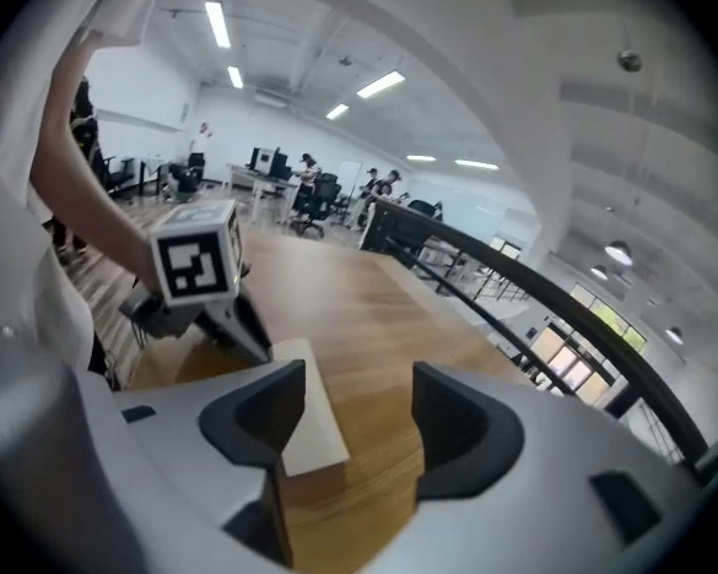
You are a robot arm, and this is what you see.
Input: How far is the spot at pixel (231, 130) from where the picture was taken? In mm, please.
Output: About 3296 millimetres.
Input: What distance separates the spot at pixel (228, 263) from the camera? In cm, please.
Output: About 12.0 centimetres.
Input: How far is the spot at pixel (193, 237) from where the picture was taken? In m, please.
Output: About 0.099 metres.
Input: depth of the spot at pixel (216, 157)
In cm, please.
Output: About 345.9 centimetres.
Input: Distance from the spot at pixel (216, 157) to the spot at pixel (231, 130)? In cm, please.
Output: About 84.5 centimetres.
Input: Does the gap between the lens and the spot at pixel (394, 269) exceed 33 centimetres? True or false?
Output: True.
